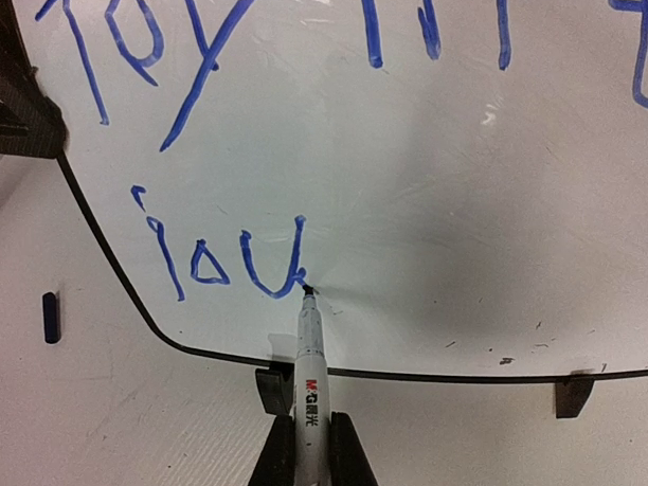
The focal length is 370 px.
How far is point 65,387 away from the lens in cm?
21.3

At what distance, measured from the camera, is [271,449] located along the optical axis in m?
0.076

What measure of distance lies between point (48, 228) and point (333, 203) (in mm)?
330

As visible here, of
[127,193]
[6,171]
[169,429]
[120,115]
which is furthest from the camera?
[6,171]

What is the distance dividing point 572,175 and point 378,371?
12.7 cm

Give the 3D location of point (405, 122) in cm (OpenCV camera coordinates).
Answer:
(2.3, -3.4, 9.6)

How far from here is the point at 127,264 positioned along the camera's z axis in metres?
0.157

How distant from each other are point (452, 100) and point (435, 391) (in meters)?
0.152

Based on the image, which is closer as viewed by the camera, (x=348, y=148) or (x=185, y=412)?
(x=348, y=148)

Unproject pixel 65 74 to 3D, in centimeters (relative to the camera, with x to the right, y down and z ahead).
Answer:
(-9.2, -6.0, 9.8)

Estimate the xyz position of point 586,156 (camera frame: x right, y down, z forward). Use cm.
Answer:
(8.0, -2.6, 9.0)

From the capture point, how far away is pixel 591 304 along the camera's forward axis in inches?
4.95

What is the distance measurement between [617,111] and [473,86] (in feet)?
0.153

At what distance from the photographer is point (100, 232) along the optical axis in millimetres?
146

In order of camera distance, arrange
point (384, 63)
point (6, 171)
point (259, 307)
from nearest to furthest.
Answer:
point (384, 63)
point (259, 307)
point (6, 171)

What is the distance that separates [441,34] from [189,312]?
0.525 feet

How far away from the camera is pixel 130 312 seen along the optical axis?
0.233 meters

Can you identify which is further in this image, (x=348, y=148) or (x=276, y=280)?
(x=276, y=280)

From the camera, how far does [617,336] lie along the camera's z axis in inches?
5.31

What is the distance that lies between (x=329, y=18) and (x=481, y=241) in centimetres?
8.5

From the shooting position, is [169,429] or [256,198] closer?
[256,198]

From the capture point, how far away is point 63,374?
0.716 ft

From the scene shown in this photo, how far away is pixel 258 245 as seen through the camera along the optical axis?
135 millimetres
